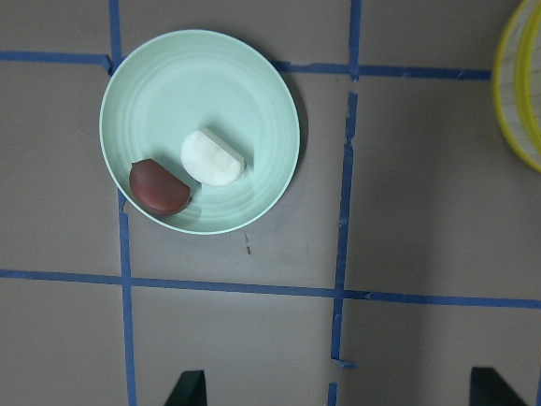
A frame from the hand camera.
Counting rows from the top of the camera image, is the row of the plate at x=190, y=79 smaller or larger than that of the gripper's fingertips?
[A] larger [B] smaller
B

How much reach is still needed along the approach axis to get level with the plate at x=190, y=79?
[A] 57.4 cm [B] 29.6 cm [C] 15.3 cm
B

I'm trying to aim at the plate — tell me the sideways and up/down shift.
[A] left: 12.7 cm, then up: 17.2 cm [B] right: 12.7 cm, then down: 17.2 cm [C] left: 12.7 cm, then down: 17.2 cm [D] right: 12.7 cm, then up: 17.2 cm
A

